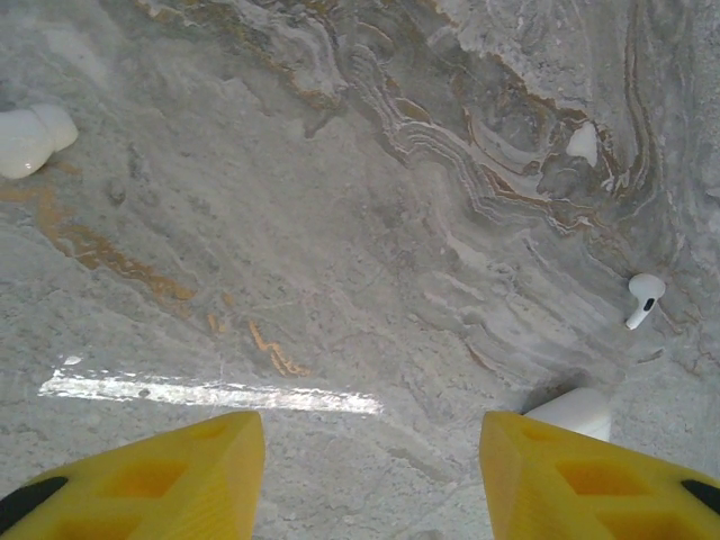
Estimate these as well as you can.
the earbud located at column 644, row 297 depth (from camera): 251 mm.
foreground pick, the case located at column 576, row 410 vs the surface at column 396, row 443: The surface at column 396, row 443.
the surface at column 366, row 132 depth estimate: 160 mm.
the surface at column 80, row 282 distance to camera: 132 mm.
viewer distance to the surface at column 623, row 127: 216 mm.
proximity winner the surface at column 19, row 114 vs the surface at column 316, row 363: The surface at column 19, row 114.
